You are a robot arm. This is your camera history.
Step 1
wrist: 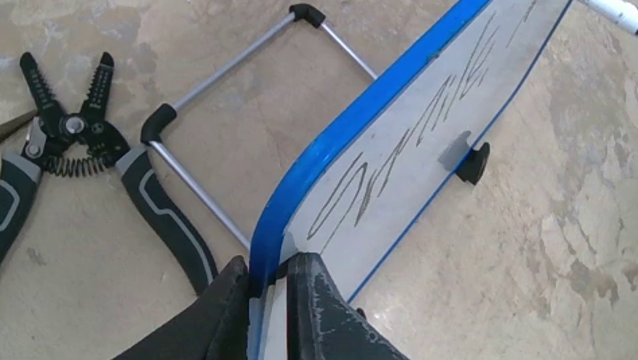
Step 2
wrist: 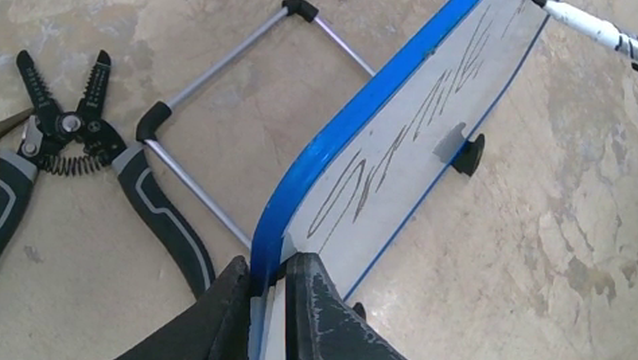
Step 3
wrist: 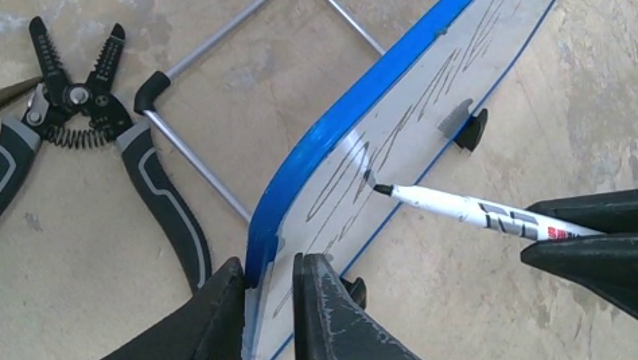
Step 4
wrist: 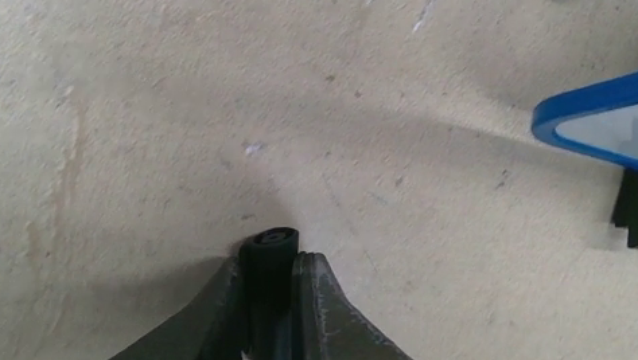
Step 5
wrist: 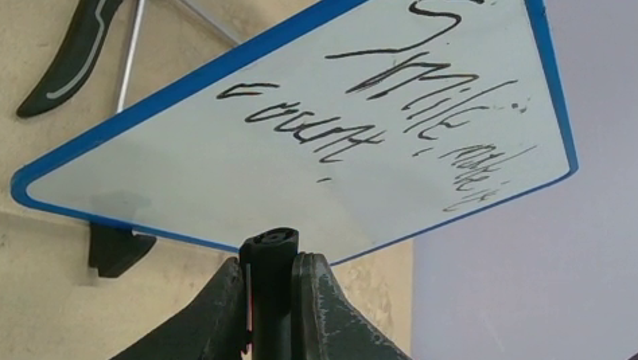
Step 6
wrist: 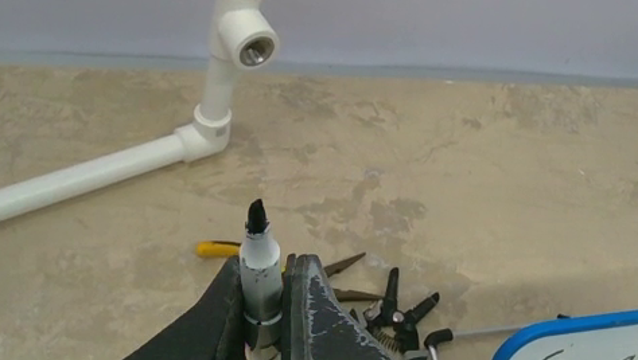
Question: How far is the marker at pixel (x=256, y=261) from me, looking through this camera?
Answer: 11.6 centimeters.

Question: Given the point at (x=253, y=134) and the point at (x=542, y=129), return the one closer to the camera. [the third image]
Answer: The point at (x=253, y=134).

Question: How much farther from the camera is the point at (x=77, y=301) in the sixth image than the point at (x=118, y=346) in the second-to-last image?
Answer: 13.3 centimeters.

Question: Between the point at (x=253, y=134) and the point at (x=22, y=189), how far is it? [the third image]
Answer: 12.7 centimeters.

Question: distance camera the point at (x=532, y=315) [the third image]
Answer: 39.1 centimeters.

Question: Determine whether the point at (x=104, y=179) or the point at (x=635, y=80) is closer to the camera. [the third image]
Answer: The point at (x=104, y=179).

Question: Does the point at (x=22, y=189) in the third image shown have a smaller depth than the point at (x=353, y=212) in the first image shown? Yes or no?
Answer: No.

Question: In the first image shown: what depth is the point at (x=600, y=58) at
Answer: 51.5 centimeters.

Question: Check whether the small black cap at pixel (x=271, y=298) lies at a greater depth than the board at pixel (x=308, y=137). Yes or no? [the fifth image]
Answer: No.

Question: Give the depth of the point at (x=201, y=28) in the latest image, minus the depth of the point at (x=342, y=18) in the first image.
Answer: 21.4 centimeters.

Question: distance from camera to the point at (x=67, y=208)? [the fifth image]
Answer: 24.9 centimeters.

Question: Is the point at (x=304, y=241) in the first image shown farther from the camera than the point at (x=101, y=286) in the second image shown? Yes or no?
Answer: No.

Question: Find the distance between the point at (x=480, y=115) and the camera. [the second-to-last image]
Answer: 27.1 centimeters.

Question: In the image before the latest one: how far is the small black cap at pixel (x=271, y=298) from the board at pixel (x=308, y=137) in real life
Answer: 11.1 centimeters.

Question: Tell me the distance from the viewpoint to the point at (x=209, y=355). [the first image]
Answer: 8.2 centimeters.

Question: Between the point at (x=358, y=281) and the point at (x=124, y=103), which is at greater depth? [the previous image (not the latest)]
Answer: The point at (x=358, y=281).

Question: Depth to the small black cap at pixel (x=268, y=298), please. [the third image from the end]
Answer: 14.1 centimeters.

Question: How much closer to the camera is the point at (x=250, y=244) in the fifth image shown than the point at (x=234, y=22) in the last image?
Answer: 27.0 centimeters.

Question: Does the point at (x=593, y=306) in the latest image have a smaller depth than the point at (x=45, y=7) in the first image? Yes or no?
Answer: No.

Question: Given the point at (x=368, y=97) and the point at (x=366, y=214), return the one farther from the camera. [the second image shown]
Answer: The point at (x=366, y=214).

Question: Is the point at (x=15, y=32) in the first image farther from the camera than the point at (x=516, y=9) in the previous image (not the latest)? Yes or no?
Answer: Yes.

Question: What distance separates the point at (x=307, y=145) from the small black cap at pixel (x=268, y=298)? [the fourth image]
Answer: 4.0 centimeters.

